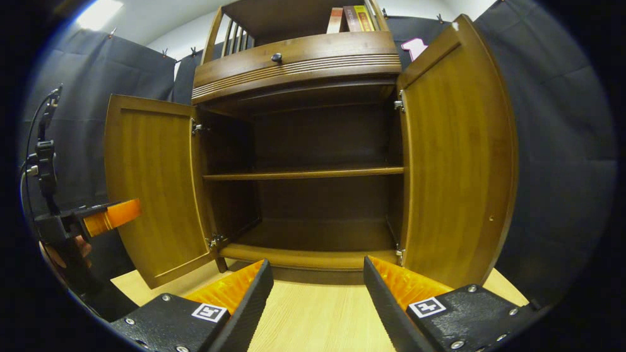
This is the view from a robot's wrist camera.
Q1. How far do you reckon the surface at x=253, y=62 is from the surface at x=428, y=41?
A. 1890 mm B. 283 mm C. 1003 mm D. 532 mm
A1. C. 1003 mm

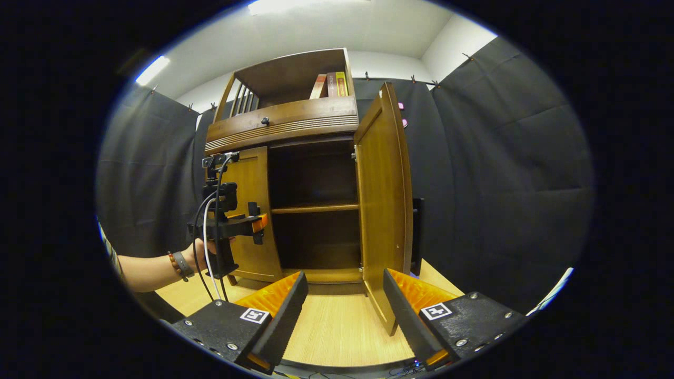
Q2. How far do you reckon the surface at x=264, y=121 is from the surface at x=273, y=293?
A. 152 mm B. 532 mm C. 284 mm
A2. B. 532 mm

